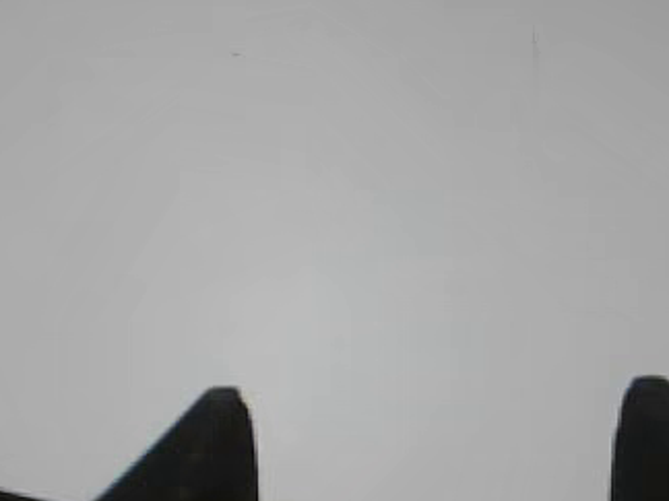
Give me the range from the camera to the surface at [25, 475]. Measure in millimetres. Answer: ~357 mm.
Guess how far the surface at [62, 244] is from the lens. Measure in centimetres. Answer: ~39.3 cm.
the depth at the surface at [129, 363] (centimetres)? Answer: ~36.9 cm.
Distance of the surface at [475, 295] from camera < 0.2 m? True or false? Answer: False.
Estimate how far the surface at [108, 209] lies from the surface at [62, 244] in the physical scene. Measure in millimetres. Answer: ~21 mm.
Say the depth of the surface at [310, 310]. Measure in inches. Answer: ~14.5 in.
